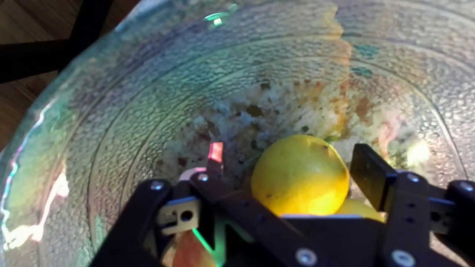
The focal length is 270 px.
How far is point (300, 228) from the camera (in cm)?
9.0
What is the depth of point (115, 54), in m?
0.097
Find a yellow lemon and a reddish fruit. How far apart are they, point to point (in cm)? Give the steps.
Yellow lemon: at (300, 174), depth ≈ 15.4 cm
Reddish fruit: at (195, 250), depth ≈ 16.1 cm
Gap in the image plane ≈ 7.6 cm
Depth gap = 16.1 - 15.4 = 0.7 cm
Distance = √(gap in the image plane² + depth gap²) = √(7.6² + 0.7²) = 7.6 cm
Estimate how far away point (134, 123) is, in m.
0.146
